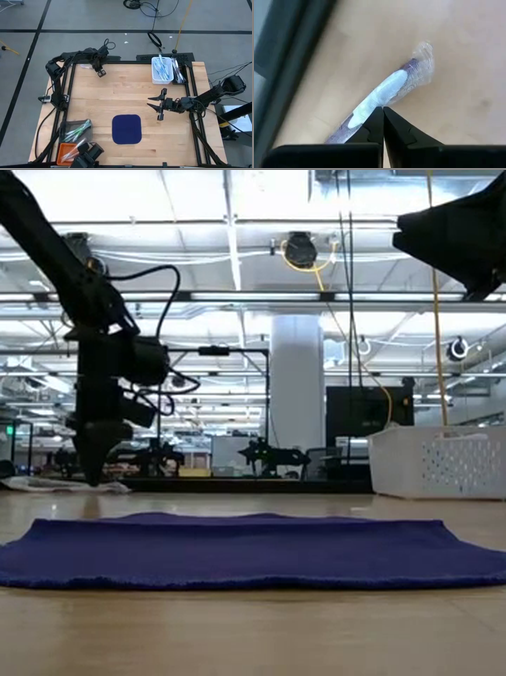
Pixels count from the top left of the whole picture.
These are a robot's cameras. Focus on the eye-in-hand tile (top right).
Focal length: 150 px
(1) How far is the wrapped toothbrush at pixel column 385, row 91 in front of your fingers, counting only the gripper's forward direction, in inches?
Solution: Approx. 0.3 inches
